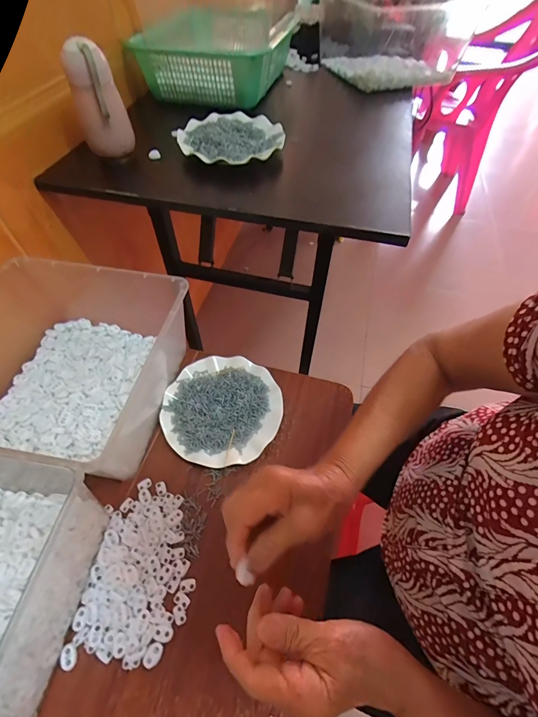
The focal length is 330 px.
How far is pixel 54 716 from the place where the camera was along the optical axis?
13.29 inches

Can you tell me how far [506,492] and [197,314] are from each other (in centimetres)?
95.5

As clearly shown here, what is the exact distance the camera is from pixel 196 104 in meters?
0.727

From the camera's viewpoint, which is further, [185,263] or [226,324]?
[226,324]

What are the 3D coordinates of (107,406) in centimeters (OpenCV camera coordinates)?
(-24.5, 7.3, 50.1)

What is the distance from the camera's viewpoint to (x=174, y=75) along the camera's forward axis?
681 mm

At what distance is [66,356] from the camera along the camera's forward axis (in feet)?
1.862

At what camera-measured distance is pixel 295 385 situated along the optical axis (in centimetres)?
56.4

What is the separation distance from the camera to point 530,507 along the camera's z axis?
0.230 metres

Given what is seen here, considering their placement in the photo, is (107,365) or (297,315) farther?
(297,315)

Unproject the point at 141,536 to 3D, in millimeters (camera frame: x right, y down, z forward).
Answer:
(-163, 228, 421)

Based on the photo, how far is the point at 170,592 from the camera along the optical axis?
1.299 ft

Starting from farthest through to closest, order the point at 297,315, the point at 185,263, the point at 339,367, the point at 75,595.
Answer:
the point at 339,367
the point at 297,315
the point at 185,263
the point at 75,595

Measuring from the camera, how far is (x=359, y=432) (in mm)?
333

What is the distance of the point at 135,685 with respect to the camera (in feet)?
1.144

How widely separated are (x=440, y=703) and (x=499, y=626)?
0.069 m

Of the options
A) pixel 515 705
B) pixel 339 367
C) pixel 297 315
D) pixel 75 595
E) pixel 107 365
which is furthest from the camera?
pixel 339 367

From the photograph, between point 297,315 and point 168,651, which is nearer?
point 168,651

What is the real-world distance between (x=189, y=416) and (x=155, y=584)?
8.38 inches

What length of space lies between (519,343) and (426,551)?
21.1 cm

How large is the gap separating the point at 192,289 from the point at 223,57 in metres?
0.546

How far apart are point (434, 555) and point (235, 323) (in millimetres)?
873

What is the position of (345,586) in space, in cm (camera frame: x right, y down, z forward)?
(15.4, 46.4, 67.2)
